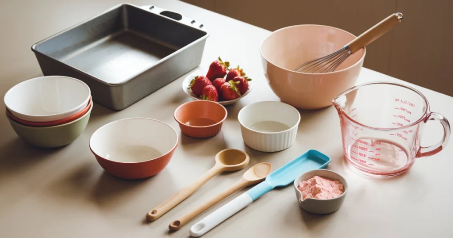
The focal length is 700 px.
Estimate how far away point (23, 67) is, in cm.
132.3
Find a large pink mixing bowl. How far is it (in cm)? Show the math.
Location: (301, 52)
Endpoints: (262, 59), (359, 71)
Apparent size = √((359 − 262)² + (71 − 59)²) = 98 px
Physical size ≈ 17.1 cm
Depth = focal length × physical size / apparent size = 700 × 17.1 / 98 = 122.1 cm
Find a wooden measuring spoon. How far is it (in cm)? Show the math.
Location: (220, 166)
Endpoints: (146, 218), (245, 152)
Apparent size = √((245 − 146)² + (218 − 152)²) = 119 px
Physical size ≈ 17.9 cm
Depth = focal length × physical size / apparent size = 700 × 17.9 / 119 = 105.3 cm
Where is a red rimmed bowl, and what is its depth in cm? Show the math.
Location: (133, 147)
Endpoints: (91, 150), (177, 143)
Apparent size = √((177 − 91)² + (150 − 143)²) = 86 px
Physical size ≈ 13.4 cm
Depth = focal length × physical size / apparent size = 700 × 13.4 / 86 = 109.1 cm
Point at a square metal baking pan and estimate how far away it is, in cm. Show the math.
Location: (125, 52)
Endpoints: (38, 62), (205, 41)
Apparent size = √((205 − 38)² + (62 − 41)²) = 168 px
Physical size ≈ 31.8 cm
Depth = focal length × physical size / apparent size = 700 × 31.8 / 168 = 132.5 cm
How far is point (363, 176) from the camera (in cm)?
105.0
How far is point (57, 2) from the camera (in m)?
1.586
